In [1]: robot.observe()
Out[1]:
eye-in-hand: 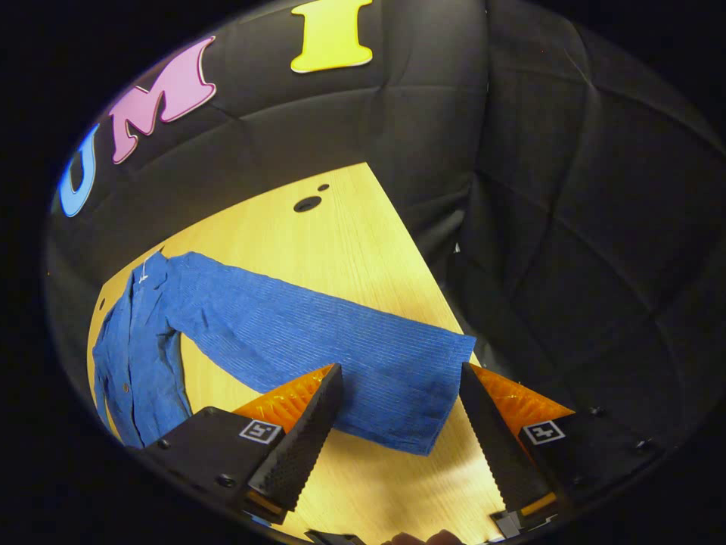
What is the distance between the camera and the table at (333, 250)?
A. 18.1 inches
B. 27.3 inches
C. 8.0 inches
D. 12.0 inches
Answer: D
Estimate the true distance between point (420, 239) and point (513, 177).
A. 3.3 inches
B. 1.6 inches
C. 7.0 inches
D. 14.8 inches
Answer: D
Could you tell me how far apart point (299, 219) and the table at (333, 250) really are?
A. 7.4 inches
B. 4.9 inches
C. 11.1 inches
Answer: B
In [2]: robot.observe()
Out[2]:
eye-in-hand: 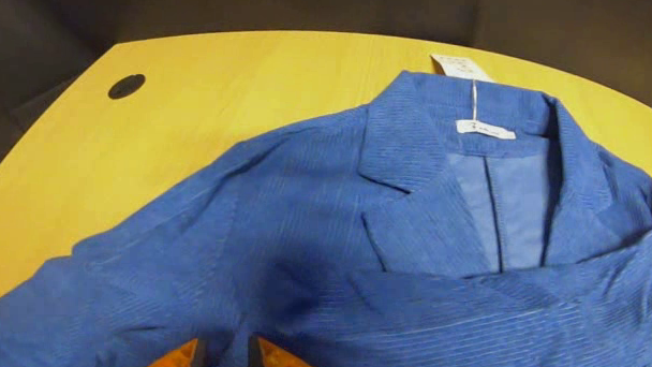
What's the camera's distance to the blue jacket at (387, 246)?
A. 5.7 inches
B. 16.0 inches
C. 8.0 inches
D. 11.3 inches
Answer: C
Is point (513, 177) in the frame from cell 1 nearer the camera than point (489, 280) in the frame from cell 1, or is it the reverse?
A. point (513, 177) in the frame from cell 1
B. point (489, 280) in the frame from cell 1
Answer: A
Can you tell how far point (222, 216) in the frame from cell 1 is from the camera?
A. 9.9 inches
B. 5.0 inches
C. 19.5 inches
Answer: C
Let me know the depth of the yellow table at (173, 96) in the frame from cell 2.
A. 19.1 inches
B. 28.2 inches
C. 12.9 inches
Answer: C
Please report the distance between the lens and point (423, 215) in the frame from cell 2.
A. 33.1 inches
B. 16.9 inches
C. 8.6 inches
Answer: C
